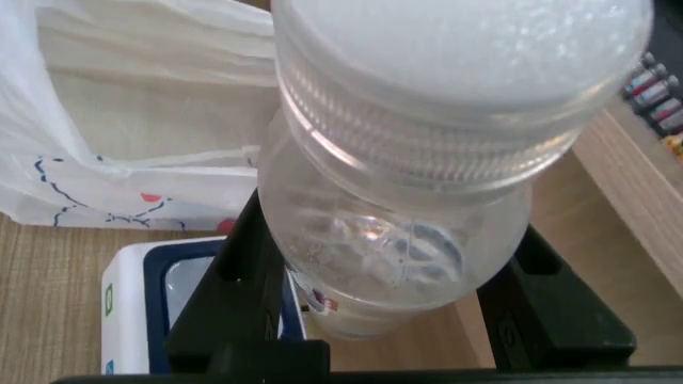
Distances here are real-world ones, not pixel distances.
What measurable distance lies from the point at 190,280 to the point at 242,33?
0.229 m

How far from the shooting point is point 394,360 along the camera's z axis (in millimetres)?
338

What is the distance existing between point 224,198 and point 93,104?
18.1 cm

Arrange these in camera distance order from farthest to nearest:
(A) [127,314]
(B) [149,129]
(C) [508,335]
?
(B) [149,129] → (A) [127,314] → (C) [508,335]

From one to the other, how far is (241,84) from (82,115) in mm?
148

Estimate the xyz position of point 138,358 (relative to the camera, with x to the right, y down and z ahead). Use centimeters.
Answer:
(-10.6, 8.8, 18.1)

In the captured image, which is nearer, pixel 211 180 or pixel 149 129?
pixel 211 180

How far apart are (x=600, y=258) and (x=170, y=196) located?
0.348m

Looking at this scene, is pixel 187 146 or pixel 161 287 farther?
pixel 187 146

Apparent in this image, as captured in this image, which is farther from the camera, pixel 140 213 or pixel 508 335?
pixel 140 213

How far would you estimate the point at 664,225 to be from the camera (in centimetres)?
18.8

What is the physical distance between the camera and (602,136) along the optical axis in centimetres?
20.9

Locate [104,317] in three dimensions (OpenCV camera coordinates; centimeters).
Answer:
(-14.9, 8.0, 21.7)

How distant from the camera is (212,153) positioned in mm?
350

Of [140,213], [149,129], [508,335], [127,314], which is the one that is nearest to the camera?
[508,335]

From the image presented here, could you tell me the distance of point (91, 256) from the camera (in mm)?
244

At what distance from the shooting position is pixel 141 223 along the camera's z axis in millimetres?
259

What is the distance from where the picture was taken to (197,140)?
1.160ft

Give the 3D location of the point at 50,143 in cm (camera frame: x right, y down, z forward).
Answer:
(-14.6, -2.4, 17.3)

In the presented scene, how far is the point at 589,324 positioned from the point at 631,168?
0.181m

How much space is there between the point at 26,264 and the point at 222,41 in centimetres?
23.2

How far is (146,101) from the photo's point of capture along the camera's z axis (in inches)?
13.34

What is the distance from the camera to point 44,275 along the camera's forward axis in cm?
22.3
